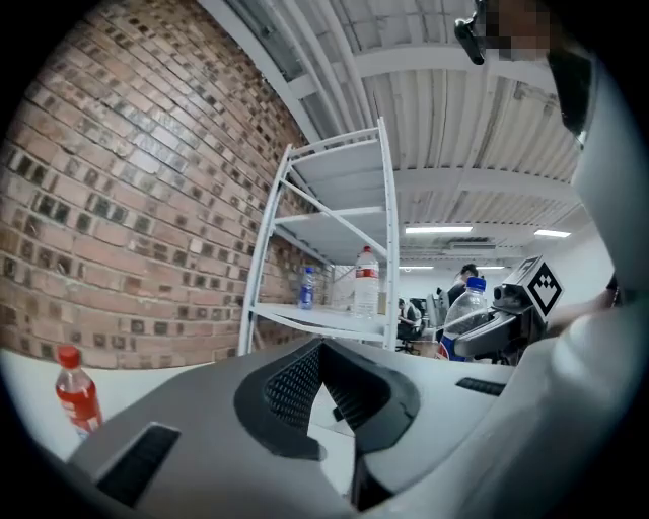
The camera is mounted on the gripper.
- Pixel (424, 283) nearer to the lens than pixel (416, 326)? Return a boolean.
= false
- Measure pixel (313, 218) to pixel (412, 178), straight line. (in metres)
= 2.01
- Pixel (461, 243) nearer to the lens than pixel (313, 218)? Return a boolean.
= false
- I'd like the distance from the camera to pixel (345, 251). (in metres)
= 1.10
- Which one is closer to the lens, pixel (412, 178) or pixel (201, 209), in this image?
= pixel (201, 209)
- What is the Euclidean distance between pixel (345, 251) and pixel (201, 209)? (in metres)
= 0.89
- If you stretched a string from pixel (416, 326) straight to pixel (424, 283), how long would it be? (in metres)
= 2.49
